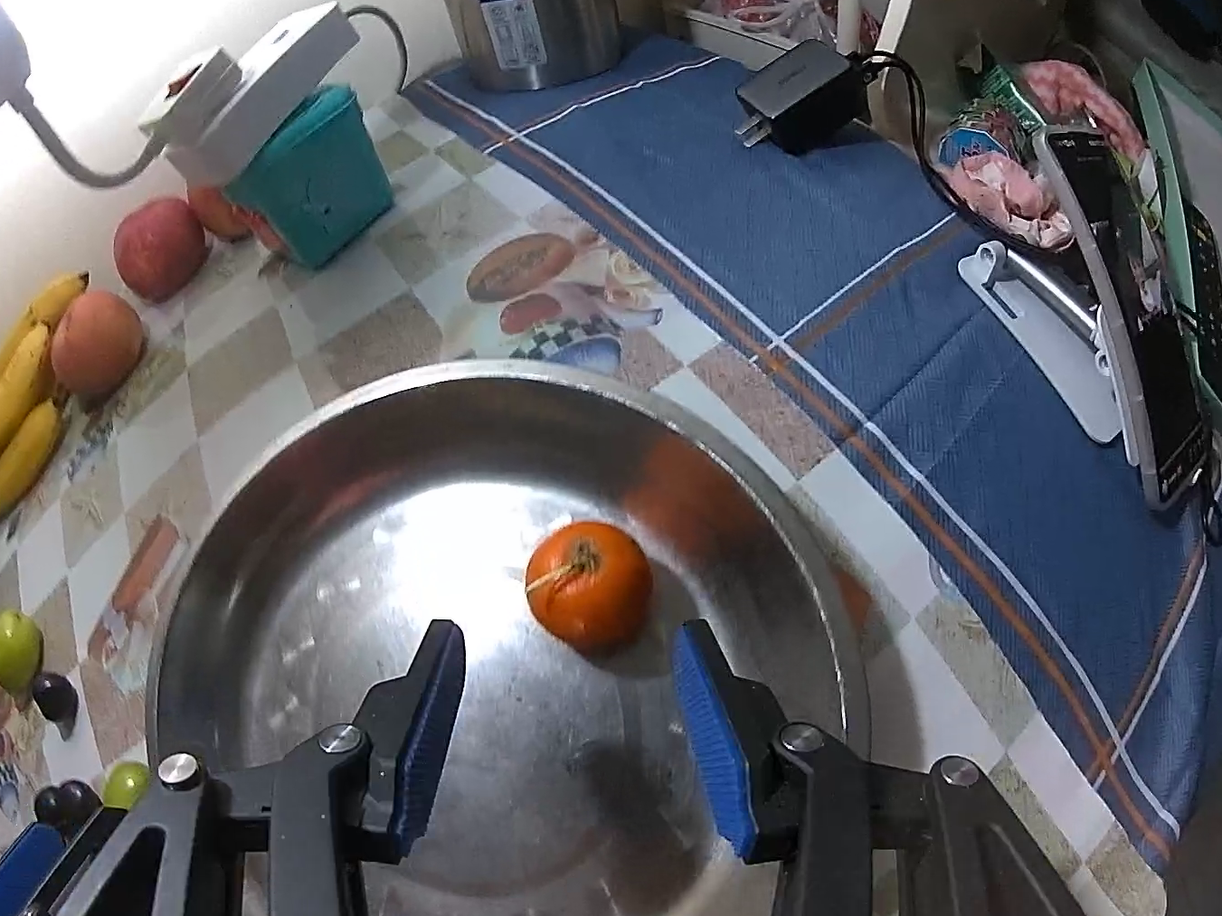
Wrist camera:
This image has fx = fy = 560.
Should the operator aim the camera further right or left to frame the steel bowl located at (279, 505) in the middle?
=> left
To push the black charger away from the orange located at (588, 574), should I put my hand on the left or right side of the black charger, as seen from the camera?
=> left
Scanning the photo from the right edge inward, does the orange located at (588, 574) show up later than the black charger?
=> yes
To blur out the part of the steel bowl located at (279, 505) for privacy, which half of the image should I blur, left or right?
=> left
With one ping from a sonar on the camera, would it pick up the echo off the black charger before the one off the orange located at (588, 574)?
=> no
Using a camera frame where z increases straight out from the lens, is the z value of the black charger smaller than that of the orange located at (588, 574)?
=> no
